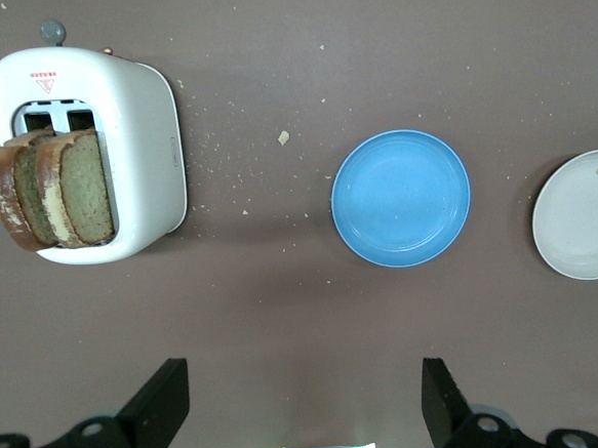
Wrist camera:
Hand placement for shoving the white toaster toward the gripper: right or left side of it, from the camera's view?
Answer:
left
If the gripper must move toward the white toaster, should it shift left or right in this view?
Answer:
left
